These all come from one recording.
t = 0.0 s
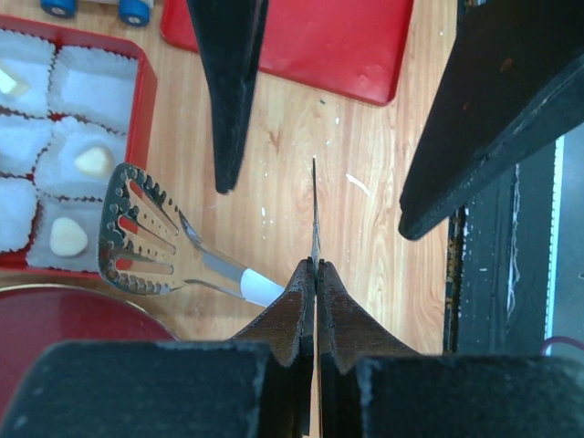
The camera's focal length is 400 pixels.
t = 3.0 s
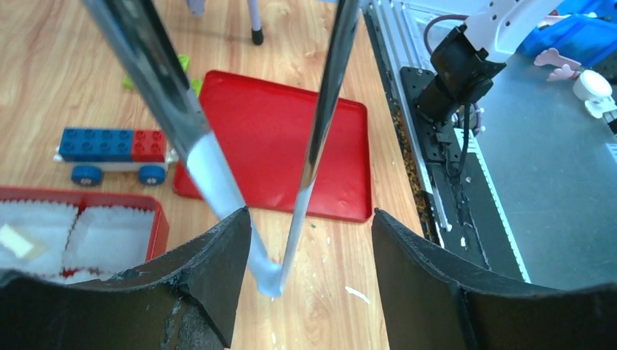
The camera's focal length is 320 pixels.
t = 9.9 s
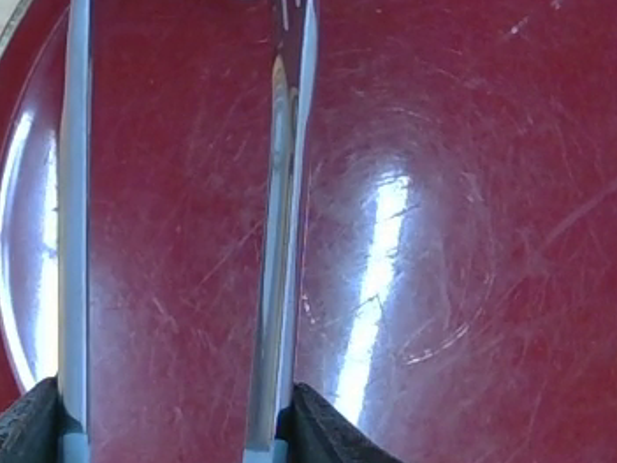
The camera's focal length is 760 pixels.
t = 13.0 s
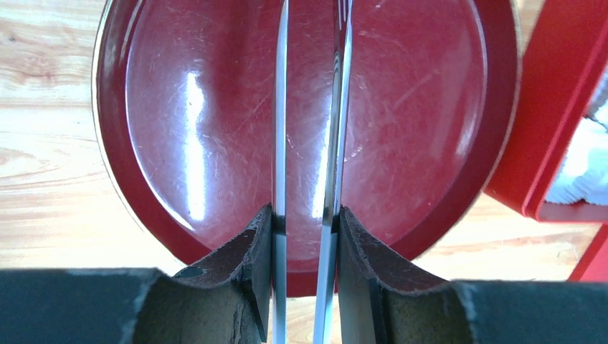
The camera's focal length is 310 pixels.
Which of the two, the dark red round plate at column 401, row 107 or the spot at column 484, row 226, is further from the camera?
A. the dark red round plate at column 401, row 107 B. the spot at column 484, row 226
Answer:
B. the spot at column 484, row 226
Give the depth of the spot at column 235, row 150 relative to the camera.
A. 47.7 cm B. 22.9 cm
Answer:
B. 22.9 cm
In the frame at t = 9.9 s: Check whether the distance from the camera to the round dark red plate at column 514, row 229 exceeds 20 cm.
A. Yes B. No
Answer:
A. Yes
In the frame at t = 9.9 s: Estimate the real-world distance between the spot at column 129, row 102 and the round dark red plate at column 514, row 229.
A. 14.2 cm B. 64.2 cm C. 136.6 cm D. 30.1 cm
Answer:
A. 14.2 cm
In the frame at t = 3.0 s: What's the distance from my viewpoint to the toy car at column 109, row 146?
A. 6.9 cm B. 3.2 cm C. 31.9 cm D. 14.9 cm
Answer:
C. 31.9 cm
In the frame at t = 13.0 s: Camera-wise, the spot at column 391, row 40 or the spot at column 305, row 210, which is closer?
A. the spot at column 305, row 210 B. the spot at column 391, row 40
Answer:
B. the spot at column 391, row 40
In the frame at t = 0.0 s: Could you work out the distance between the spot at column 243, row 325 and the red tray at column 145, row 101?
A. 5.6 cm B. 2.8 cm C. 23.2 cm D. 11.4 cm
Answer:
C. 23.2 cm
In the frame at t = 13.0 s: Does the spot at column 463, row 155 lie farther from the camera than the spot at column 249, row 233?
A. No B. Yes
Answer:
B. Yes
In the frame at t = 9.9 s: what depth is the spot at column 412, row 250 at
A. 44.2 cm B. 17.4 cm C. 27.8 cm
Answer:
C. 27.8 cm
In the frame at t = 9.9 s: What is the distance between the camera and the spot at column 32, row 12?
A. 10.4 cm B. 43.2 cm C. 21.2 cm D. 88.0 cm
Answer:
C. 21.2 cm
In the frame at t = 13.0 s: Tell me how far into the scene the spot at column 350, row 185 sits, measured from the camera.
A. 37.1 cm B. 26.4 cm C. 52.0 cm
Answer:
B. 26.4 cm
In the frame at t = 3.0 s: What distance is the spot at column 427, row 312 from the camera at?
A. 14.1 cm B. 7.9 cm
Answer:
B. 7.9 cm
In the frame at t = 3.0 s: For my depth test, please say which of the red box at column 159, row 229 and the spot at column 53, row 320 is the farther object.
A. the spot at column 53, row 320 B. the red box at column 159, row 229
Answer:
B. the red box at column 159, row 229
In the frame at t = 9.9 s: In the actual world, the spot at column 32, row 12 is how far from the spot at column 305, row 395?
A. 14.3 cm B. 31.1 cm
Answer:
A. 14.3 cm
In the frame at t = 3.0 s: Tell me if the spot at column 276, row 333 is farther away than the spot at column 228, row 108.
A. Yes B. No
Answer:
B. No
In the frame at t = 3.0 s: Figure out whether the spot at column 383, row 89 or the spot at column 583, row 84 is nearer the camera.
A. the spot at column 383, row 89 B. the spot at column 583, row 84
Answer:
A. the spot at column 383, row 89
